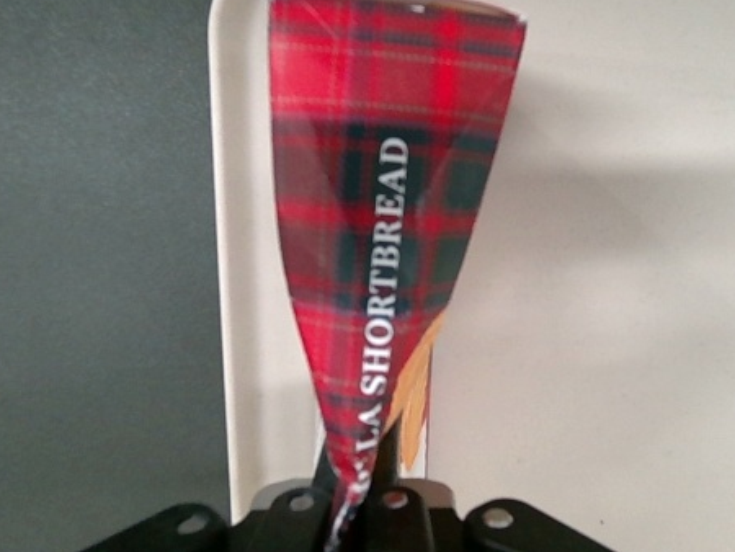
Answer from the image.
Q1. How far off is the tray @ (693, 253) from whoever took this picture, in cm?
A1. 21.1 cm

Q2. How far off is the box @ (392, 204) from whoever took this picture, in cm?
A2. 9.9 cm

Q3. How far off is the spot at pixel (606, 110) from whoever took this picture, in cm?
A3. 19.9 cm

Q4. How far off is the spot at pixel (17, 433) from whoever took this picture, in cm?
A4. 22.4 cm

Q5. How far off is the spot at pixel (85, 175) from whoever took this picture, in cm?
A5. 20.4 cm

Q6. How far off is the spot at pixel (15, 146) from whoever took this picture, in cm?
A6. 20.2 cm

